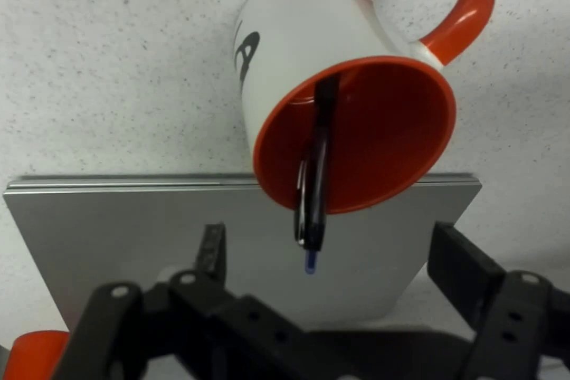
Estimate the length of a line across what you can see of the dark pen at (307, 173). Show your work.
Real span ≈ 1.3 cm
Opposite edges: (298, 173), (326, 175)
Apparent span = √((326 - 298)² + (175 - 173)²) = 28 px
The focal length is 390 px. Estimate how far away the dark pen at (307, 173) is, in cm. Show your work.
Distance from the camera = focal length × real span / apparent span = 390 × 1.3 / 28 = 18.1 cm
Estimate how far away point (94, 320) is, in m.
0.097
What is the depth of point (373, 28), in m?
0.149
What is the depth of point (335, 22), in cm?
15.2
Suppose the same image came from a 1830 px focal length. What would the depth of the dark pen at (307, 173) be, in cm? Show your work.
Distance from the camera = focal length × real span / apparent span = 1830 × 1.3 / 28 = 85.0 cm
